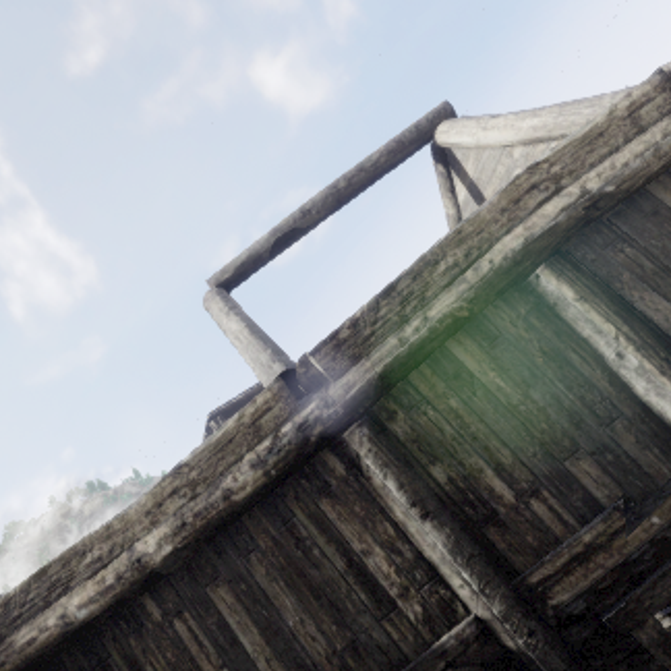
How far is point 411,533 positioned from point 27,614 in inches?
158

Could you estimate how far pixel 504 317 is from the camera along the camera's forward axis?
269 inches

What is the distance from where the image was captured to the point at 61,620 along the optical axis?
20.0 ft

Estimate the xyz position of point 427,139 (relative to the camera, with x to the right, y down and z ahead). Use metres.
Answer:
(1.43, -3.23, 12.22)

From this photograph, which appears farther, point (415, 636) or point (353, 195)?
point (353, 195)

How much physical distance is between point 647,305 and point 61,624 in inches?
253

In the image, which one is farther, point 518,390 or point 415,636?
point 518,390

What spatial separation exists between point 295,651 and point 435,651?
1295 mm

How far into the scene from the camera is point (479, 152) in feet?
37.1

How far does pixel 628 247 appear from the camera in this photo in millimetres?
6981

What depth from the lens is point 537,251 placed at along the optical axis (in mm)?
6920

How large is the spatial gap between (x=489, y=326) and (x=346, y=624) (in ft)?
10.4

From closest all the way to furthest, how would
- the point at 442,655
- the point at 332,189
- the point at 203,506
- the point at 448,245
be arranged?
the point at 442,655, the point at 203,506, the point at 448,245, the point at 332,189

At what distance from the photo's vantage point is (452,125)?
38.2 ft

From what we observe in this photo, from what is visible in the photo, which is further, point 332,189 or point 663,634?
point 332,189

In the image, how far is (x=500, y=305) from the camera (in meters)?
6.87

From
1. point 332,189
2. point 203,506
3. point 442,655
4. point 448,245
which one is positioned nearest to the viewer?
point 442,655

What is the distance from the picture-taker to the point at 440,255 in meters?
7.03

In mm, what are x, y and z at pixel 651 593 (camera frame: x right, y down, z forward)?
(2669, 2266, 6044)

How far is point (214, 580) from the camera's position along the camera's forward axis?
6.29 m

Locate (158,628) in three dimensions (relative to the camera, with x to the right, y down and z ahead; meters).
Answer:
(-1.78, 2.96, 6.18)

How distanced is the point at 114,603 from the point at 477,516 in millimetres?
3656

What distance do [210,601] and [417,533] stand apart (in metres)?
2.14
